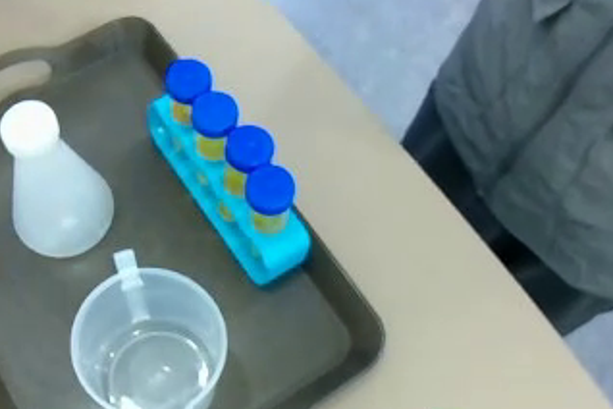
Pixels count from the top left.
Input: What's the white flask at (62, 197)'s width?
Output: 2.5 inches
